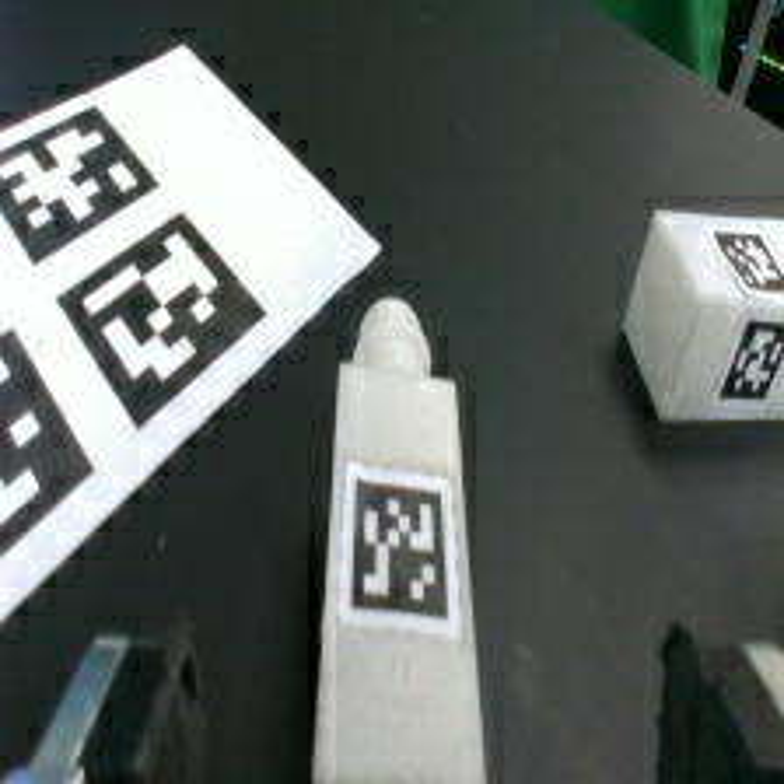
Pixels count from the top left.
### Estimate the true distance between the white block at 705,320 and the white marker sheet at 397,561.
Approx. 0.123 meters.

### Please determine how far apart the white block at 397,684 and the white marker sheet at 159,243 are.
Approx. 0.145 meters.

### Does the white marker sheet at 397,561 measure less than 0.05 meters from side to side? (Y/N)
Y.

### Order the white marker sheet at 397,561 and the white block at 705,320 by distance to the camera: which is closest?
The white marker sheet.

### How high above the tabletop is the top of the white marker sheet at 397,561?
Approx. 0.030 meters.

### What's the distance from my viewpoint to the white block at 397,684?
Approx. 0.103 meters.

